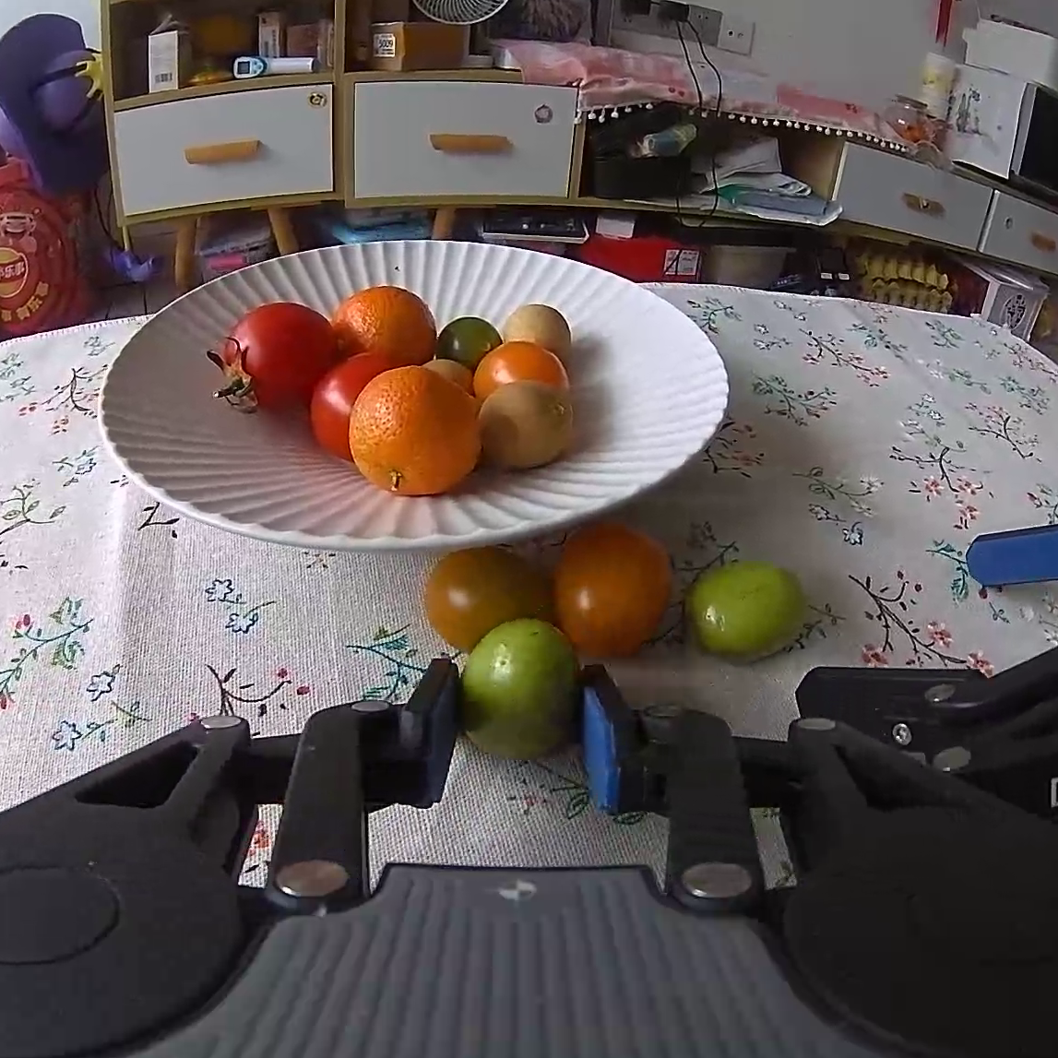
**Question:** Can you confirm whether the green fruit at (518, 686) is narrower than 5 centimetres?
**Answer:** Yes

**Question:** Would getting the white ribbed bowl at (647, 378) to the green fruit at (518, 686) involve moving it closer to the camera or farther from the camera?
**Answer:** Closer

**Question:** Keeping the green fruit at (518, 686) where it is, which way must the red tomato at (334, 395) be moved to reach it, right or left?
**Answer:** Right

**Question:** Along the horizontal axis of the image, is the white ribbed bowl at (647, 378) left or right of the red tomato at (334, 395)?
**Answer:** Right

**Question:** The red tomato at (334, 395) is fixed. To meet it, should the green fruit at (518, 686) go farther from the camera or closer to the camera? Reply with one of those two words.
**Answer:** Farther

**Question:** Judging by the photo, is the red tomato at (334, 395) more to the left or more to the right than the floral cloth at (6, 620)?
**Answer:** Right

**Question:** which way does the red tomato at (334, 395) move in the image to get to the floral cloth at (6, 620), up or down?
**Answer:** Down

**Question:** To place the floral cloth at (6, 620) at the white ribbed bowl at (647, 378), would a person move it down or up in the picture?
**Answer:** Up

